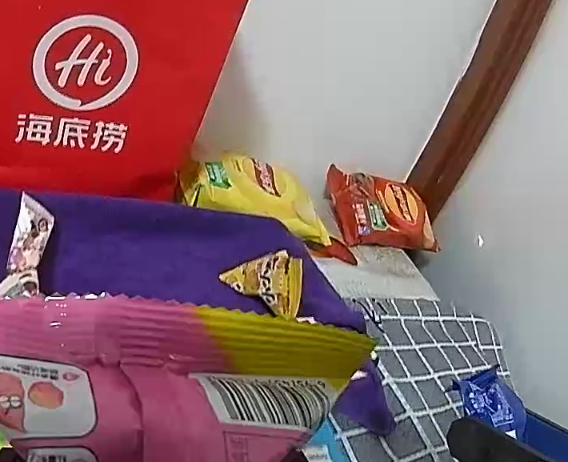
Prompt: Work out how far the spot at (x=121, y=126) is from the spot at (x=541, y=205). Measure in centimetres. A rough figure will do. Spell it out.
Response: Fifty-eight centimetres

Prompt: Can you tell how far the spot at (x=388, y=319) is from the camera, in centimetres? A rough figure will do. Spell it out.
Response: Fifty-three centimetres

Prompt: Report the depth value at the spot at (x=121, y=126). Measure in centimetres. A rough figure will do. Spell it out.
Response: Forty-one centimetres

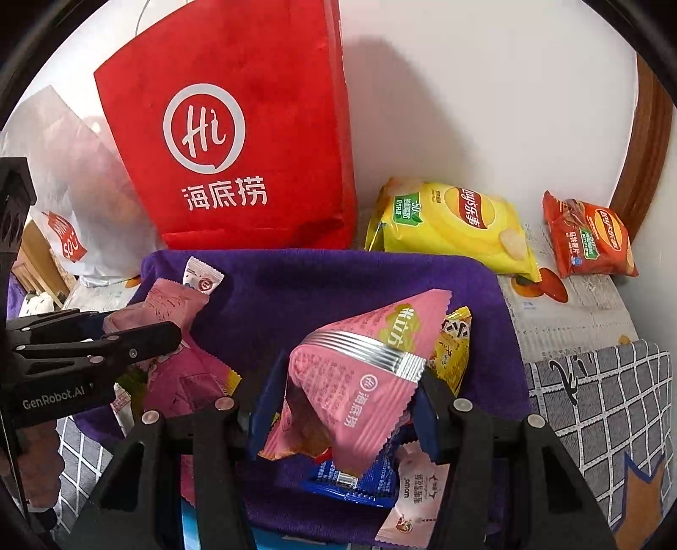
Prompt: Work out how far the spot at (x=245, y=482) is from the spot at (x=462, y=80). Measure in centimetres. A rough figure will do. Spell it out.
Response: Forty-two centimetres

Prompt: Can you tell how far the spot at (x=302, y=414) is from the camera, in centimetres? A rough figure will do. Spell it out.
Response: Ten centimetres

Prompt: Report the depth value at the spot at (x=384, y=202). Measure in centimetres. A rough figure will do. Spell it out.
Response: Twenty-five centimetres

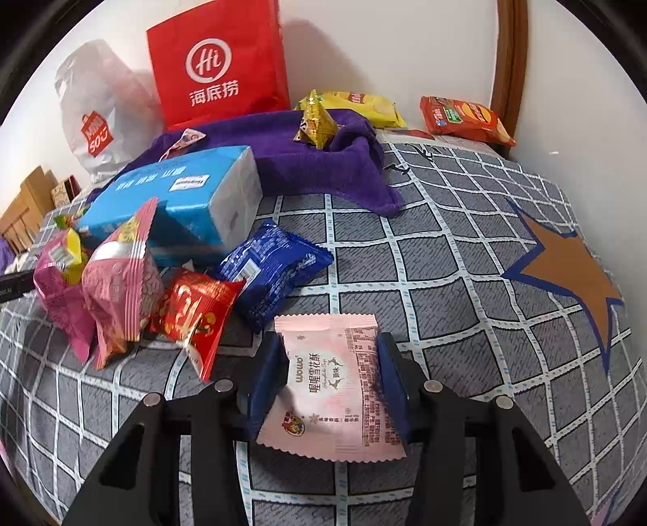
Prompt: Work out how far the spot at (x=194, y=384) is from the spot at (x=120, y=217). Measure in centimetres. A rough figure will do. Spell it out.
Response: Twelve centimetres

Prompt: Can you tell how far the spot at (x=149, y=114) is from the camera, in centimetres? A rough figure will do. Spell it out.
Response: Thirty-one centimetres

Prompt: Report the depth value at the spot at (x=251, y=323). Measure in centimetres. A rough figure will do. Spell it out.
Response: Thirteen centimetres

